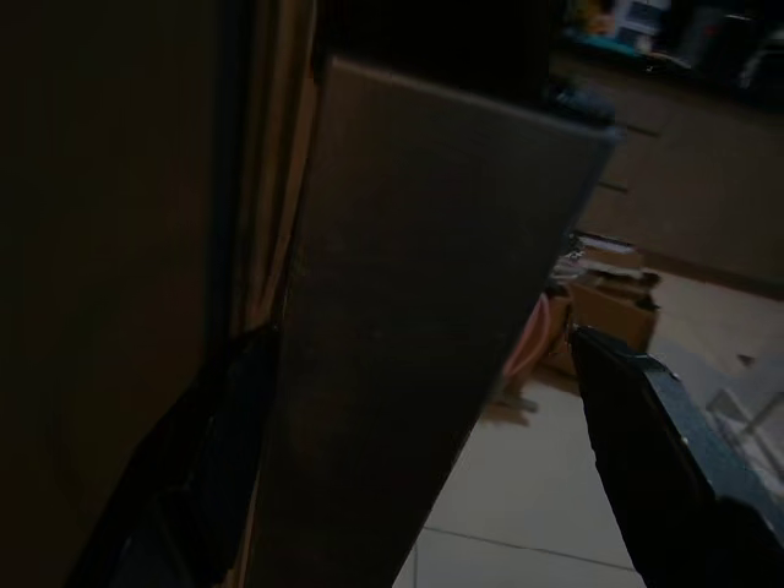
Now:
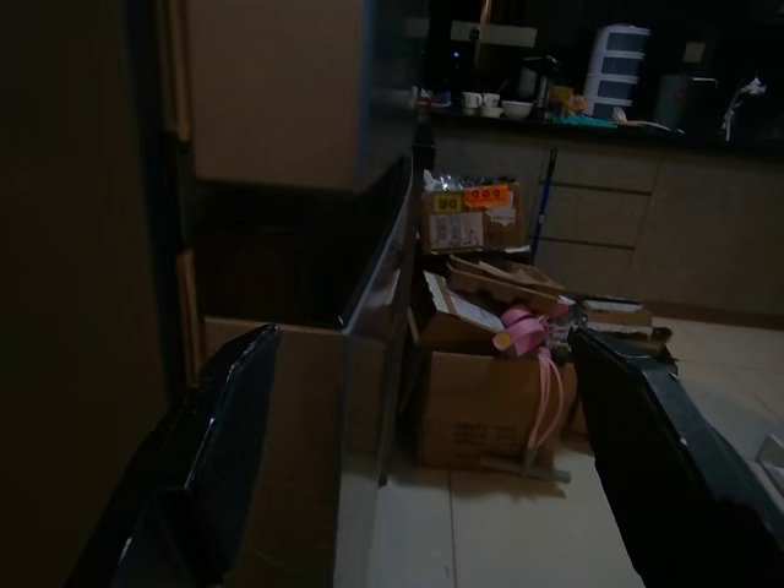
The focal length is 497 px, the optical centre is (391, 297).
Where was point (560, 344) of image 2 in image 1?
[553, 276]
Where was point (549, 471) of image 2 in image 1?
[517, 399]
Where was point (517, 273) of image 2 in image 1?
hidden
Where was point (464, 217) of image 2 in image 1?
hidden
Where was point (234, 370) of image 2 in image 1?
on the gripper
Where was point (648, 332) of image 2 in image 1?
[636, 276]
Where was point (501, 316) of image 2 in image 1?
hidden
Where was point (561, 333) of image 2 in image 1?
[553, 266]
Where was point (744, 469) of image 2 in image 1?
on the gripper
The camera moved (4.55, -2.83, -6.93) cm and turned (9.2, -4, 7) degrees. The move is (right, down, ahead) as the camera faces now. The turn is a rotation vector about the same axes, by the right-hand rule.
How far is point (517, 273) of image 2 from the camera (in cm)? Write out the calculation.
Match in image 1: hidden, so can't triangulate
Estimated depth ≈ 134.1 cm
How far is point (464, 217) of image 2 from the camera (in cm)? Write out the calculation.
Match in image 1: hidden, so can't triangulate
Estimated depth ≈ 127.9 cm
